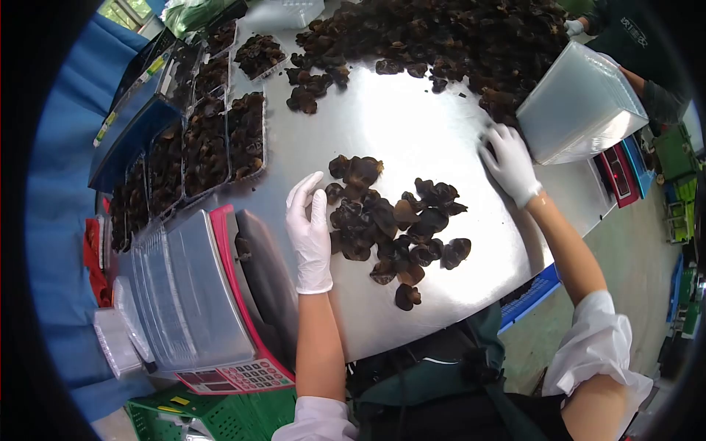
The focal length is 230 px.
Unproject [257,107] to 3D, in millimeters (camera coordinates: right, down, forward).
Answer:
(-221, -230, 363)

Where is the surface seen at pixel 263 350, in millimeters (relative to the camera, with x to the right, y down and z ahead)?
(-148, 175, 253)

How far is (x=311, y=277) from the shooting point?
11.24 inches

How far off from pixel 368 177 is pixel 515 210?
0.862 feet

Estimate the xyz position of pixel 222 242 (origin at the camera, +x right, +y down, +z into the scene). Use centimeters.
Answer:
(-21.5, 2.6, 27.9)

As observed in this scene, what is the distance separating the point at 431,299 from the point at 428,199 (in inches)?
5.99

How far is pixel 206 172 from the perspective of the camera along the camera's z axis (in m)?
0.315

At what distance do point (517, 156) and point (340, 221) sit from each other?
299mm

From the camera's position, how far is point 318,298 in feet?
0.950

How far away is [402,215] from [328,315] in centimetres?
17.5

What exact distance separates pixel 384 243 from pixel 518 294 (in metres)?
1.028

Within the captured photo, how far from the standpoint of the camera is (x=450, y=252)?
1.079ft

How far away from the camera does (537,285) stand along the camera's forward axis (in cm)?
92.8

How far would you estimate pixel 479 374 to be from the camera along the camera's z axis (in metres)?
0.250

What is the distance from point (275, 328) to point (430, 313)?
0.821 feet

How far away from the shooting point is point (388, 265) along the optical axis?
0.326m

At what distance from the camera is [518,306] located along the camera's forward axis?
89.5 cm

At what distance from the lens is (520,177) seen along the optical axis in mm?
294
